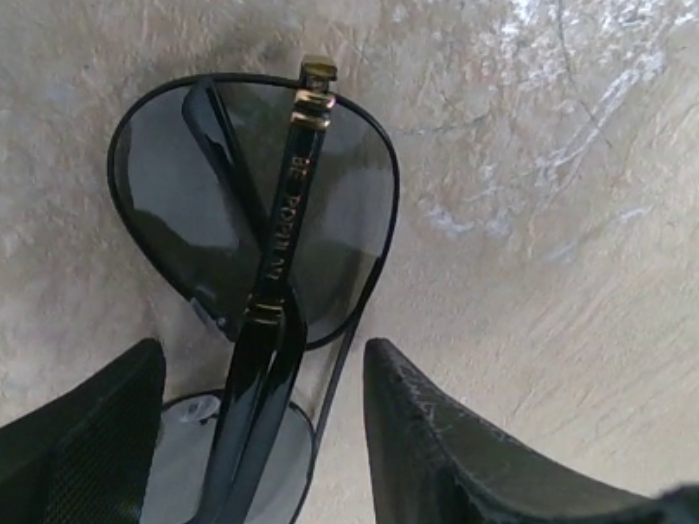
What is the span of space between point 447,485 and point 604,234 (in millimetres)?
96

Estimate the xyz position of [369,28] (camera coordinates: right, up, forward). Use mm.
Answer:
(3, 42, 120)

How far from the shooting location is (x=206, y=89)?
0.114 metres

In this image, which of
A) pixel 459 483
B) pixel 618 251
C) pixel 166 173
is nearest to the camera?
pixel 459 483

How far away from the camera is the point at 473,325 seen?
161 mm

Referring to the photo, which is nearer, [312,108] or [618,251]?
[312,108]

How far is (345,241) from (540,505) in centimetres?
8.3

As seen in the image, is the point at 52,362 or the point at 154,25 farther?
the point at 52,362

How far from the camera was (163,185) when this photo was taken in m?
0.128

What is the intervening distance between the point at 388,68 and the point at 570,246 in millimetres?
60

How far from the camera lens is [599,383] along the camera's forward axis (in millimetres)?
179

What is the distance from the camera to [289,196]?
0.360ft

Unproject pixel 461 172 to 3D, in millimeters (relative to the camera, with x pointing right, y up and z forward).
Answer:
(23, 18, 139)

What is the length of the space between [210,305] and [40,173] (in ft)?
0.144

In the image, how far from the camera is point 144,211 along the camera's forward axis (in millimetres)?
130

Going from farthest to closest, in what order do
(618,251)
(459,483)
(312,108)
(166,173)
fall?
(618,251)
(166,173)
(312,108)
(459,483)

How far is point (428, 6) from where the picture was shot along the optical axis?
12.0 centimetres

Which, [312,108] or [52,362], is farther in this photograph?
[52,362]

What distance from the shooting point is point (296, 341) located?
124mm

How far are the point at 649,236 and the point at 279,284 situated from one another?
8.9 centimetres

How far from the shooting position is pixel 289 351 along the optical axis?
0.406 feet

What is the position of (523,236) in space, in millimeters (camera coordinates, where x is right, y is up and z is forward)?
(38, 6, 150)
